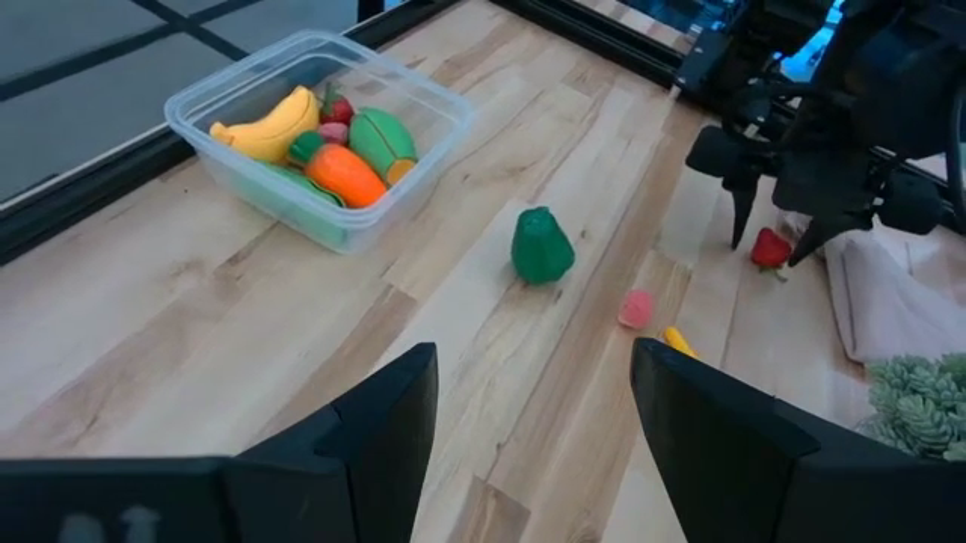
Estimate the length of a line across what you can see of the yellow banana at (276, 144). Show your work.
Real span: about 4.1 cm
Edges: (263, 116), (285, 164)
Span in the image = sqrt((285 - 263)^2 + (164 - 116)^2) = 53 px
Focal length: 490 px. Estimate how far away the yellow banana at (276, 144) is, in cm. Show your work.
Distance = focal length * real span / span in the image = 490 * 4.1 / 53 = 37.9 cm
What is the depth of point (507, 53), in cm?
60.3
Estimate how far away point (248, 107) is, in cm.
37.8
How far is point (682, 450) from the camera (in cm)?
8.3
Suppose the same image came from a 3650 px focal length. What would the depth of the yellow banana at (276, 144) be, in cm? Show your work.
Distance = focal length * real span / span in the image = 3650 * 4.1 / 53 = 282.4 cm
